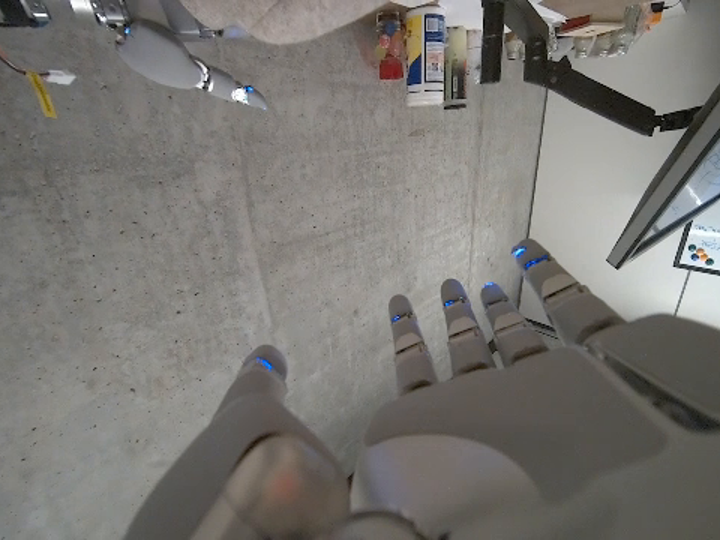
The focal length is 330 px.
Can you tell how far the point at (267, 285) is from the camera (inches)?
About 38.0in.
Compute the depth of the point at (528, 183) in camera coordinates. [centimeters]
Somewhere near 205.0cm.
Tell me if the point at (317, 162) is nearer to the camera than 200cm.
yes
